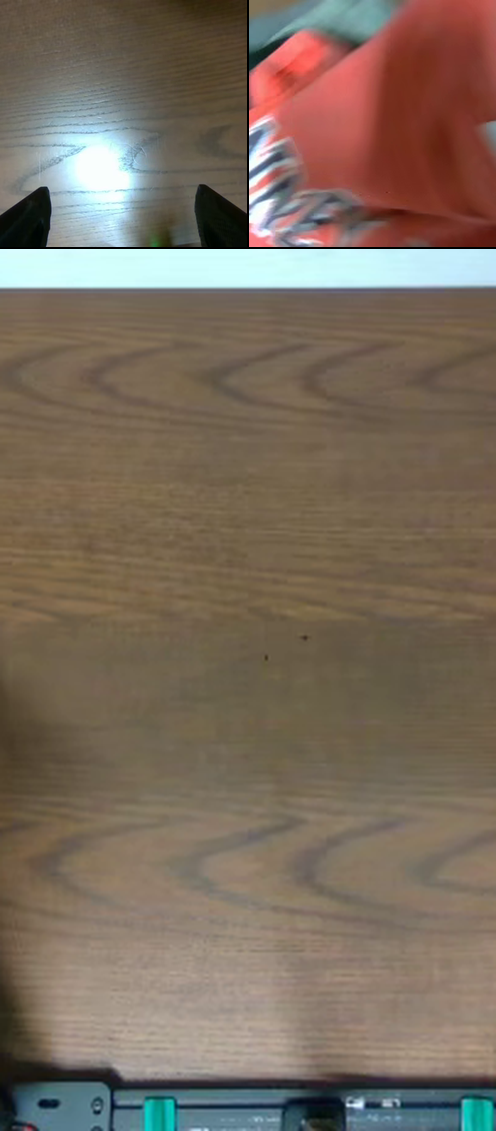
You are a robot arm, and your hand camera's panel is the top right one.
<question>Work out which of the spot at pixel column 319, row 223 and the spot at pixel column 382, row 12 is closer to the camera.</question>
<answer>The spot at pixel column 319, row 223.</answer>
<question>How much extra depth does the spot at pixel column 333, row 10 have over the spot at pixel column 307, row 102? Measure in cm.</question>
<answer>Around 17.8 centimeters.</answer>
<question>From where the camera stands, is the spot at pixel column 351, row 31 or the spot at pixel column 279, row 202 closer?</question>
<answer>The spot at pixel column 279, row 202.</answer>
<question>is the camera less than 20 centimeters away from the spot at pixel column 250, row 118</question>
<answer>No.</answer>
